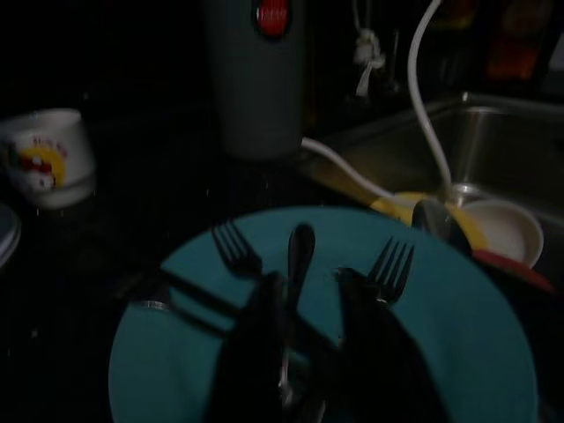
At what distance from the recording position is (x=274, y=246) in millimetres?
278

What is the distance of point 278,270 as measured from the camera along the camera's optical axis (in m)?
0.258

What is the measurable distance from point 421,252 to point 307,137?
1.040 ft

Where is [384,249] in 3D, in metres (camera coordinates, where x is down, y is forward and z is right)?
(0.028, 0.260, 0.073)

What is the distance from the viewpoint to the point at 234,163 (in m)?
0.446

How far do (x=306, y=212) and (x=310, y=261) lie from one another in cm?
5.2

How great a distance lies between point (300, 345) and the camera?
0.535ft

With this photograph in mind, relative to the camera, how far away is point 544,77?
2.554 ft

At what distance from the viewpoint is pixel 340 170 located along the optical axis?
537 mm

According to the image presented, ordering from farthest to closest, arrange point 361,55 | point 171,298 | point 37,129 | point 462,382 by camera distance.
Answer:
point 361,55, point 37,129, point 171,298, point 462,382

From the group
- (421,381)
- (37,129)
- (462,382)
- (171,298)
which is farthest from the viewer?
(37,129)

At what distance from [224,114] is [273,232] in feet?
0.672

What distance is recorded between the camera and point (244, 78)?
1.296ft

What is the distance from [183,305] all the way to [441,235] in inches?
7.29

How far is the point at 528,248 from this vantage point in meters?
0.547

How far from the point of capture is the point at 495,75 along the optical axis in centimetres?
75.0

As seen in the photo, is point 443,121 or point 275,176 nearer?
point 275,176

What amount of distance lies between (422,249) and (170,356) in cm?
17.7

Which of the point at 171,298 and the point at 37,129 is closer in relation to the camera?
the point at 171,298

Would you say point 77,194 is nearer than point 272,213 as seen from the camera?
No

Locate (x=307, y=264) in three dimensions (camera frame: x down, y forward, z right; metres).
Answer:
(0.038, 0.255, 0.017)

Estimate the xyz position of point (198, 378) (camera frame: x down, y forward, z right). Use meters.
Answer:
(0.086, 0.185, -0.044)

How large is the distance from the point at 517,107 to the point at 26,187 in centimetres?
78.1
